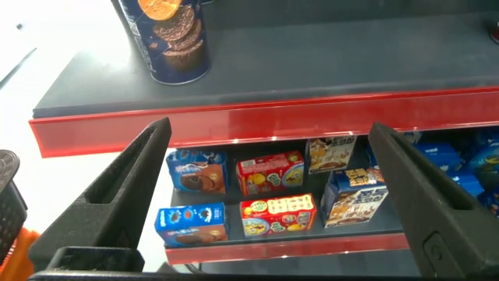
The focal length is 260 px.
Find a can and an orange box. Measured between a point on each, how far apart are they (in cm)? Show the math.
Can: at (165, 20), depth ~ 20.5 cm
Orange box: at (279, 215), depth ~ 49.8 cm
Offset across the image ~ 27.1 cm
Depth offset = 49.8 - 20.5 = 29.3 cm
Distance = sqrt(offset across the image**2 + depth offset**2) = sqrt(27.1**2 + 29.3**2) = 39.9 cm
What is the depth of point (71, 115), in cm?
22.9
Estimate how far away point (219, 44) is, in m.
0.299
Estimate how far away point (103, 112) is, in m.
0.232
